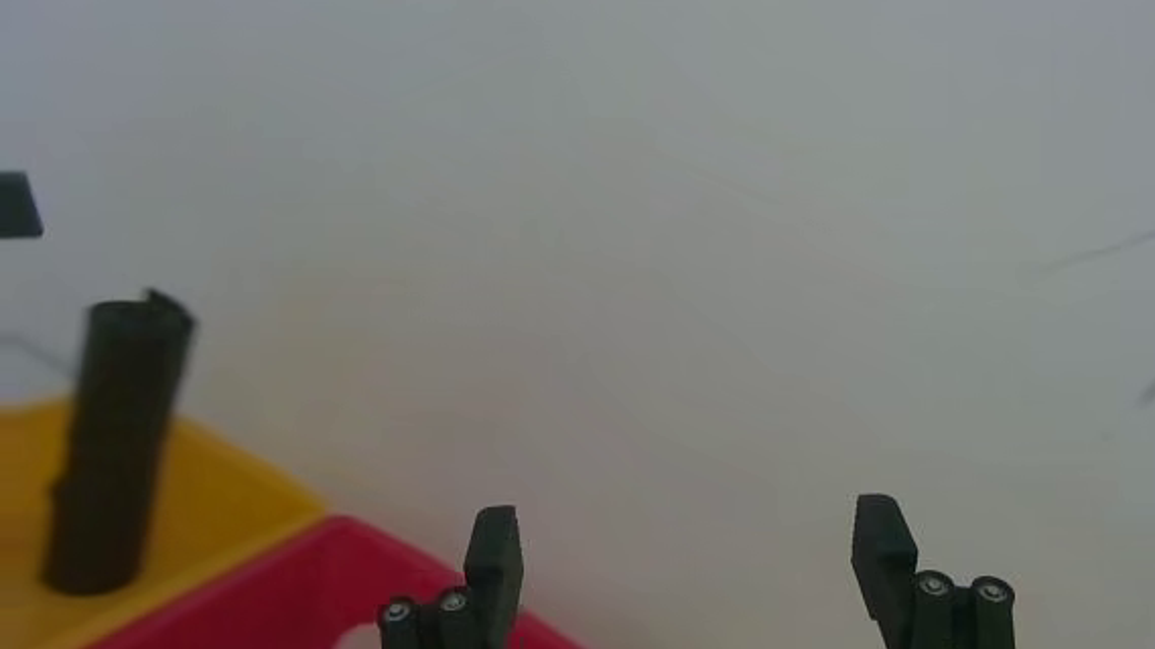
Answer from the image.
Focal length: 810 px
What's the overall length of the slimmer black roll? Roughly is fine.
~7 inches.

How far into the scene is the slimmer black roll, counting from the camera? Roughly is fine.
~15 inches.

